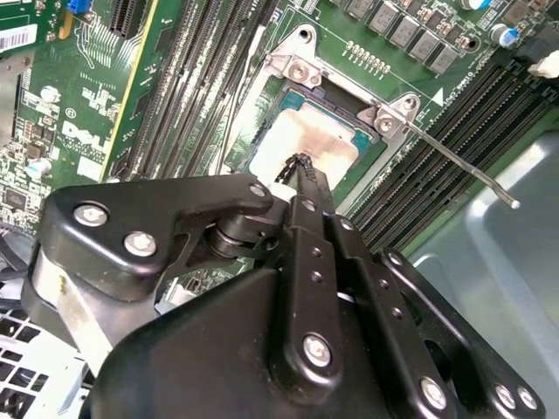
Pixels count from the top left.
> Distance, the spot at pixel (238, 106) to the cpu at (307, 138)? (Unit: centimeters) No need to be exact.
roughly 4 centimeters
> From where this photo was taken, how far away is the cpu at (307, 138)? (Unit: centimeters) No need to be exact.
The depth is 16 centimeters.
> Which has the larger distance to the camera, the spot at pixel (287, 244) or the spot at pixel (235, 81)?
The more distant is the spot at pixel (235, 81).
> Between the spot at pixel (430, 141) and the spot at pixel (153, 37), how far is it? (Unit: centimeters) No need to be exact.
Around 11 centimeters.
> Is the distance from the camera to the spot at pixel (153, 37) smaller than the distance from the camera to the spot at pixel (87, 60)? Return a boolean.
true
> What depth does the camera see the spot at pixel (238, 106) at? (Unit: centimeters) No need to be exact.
16 centimeters, roughly.
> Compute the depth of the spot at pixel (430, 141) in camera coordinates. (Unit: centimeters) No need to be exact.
It's roughly 14 centimeters from the lens.
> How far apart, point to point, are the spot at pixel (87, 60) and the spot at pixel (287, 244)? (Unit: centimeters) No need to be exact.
Roughly 13 centimeters in a straight line.
